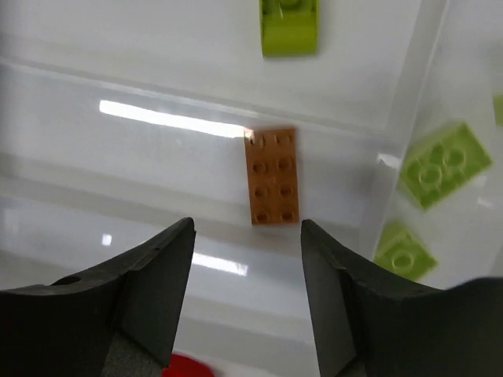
Q: If the robot finishes with the bright green brick at (x=451, y=156) and moves on to the orange-brown brick at (x=271, y=161), is its sideways motion in the image to the left or right?
Options: right | left
A: left
Q: Split the photo with one vertical cut so the orange-brown brick at (x=271, y=161) and the bright green brick at (x=451, y=156) land in different parts: is the bright green brick at (x=451, y=156) in the right or left part?
Options: right | left
A: right
